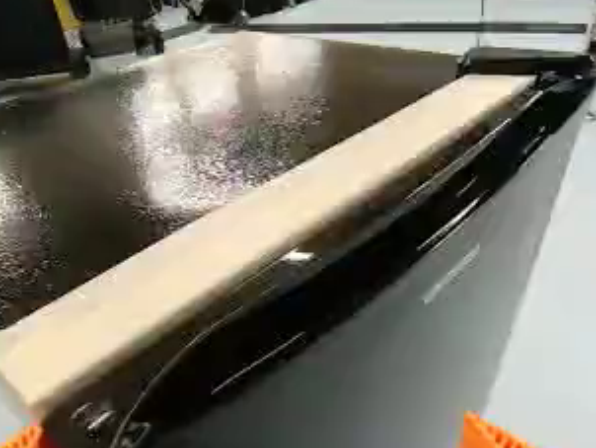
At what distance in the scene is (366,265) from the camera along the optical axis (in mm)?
241

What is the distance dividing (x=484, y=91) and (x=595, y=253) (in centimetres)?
143.0

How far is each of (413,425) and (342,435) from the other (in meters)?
0.132

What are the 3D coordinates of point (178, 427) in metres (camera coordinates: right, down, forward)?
(-0.044, 0.074, 0.160)

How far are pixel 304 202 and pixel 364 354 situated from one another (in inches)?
3.46

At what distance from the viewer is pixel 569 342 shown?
1219 mm

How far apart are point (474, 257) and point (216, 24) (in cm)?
519.7

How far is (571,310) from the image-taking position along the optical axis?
132.8 centimetres

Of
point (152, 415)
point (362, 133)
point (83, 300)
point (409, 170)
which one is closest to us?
point (152, 415)

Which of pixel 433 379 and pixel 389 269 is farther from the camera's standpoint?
pixel 433 379

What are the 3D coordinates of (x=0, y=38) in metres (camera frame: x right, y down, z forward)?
(-2.026, -1.239, 3.407)

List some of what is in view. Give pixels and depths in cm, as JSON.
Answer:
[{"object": "pale strip", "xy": [259, 233], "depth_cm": 23.3}]

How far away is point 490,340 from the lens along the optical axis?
18.09 inches

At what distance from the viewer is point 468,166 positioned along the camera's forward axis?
0.318 m

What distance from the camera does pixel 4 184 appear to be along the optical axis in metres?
0.304

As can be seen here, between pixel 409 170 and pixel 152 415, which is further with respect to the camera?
pixel 409 170

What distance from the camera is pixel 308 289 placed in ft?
0.712

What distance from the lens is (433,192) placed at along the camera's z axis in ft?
0.953
